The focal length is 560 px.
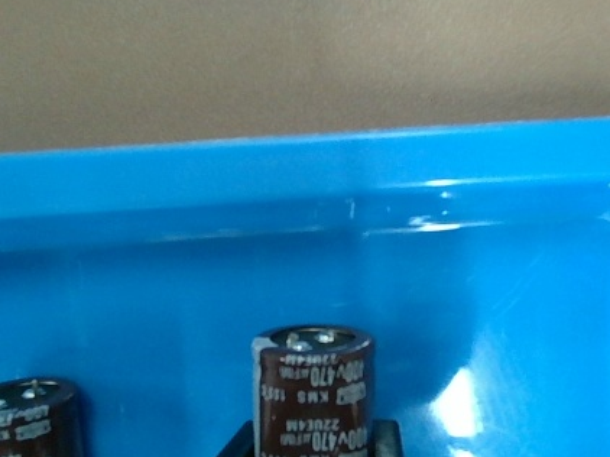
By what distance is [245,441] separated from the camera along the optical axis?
0.479ft

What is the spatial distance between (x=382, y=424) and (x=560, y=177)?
8.1cm

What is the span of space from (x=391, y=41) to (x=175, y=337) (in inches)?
4.04

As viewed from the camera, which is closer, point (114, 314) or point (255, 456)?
point (255, 456)

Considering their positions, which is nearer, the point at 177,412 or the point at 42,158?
the point at 42,158

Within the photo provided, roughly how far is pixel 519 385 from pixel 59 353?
134 millimetres

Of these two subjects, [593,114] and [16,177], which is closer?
[16,177]

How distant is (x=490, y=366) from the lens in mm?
158

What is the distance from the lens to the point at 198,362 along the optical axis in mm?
163

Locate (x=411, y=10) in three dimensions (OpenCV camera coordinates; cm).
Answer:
(2.9, -5.9, 15.3)

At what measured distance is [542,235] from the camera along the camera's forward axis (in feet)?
0.504

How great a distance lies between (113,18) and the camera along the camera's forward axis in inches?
6.26

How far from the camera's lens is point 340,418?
0.406ft

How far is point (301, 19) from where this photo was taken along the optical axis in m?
0.156

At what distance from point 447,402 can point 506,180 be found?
0.238 ft

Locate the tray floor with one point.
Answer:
(535,282)

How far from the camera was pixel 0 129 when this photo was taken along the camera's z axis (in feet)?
0.536

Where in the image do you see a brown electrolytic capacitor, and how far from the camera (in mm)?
(315, 428), 123 mm

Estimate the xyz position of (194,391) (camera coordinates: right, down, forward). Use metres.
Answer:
(-0.032, 0.048, 0.164)
